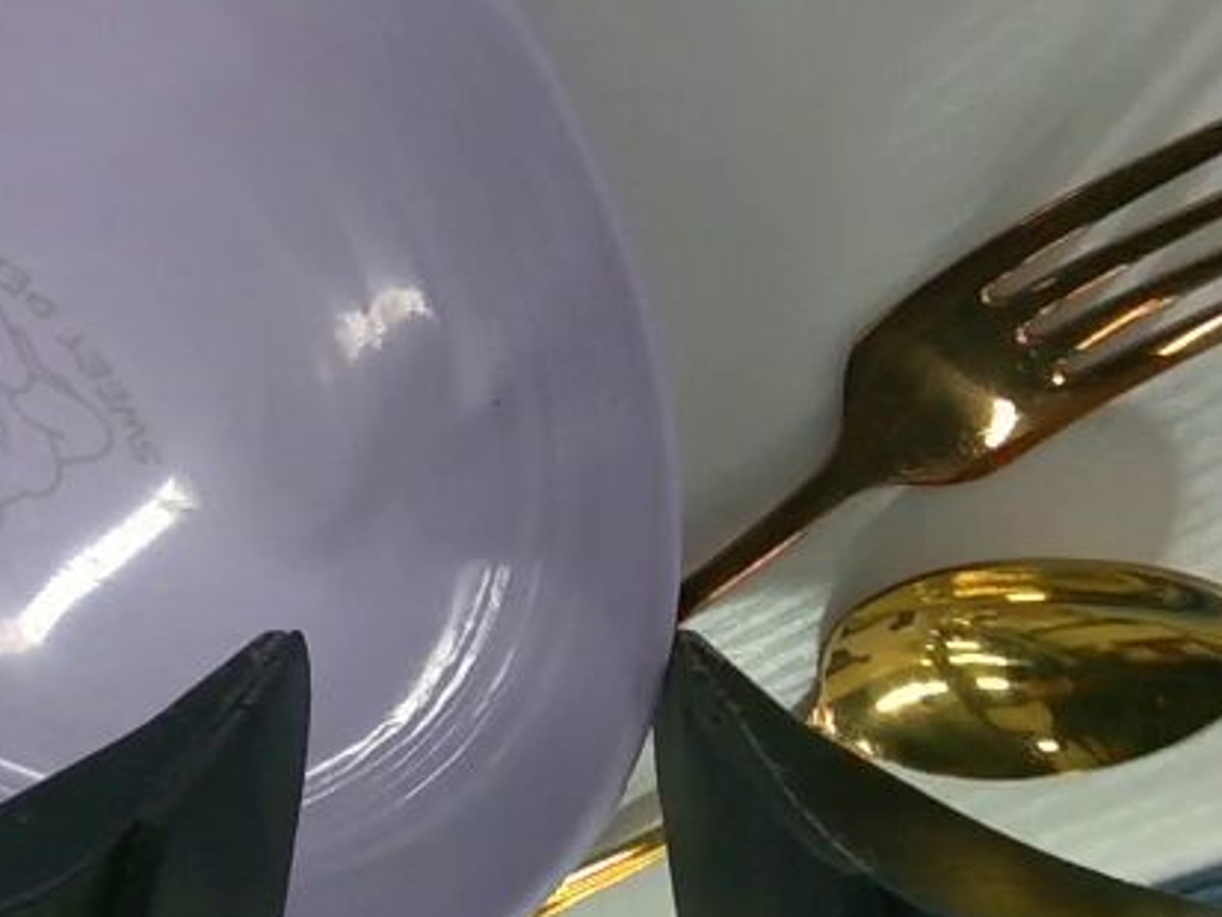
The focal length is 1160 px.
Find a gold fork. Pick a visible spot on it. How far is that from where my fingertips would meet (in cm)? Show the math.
Where the fingertips would meet: at (475, 662), depth ≈ 14.9 cm
Gold fork: at (1016, 341), depth ≈ 12.6 cm
Ahead = object depth - fingertip depth = 12.6 - 14.9 = -2.3 cm
Right of the fingertips ≈ 5.9 cm
Down from the fingertips ≈ -3.8 cm
Straight-line distance = √(ahead² + right² + down²) = √((-2.3)² + 5.9² + (-3.8)²) = 7.4 cm
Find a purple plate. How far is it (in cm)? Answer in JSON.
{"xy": [69, 267], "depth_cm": 14.6}
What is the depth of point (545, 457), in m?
0.138
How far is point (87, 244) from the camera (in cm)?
14.4
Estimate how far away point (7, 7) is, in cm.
13.2
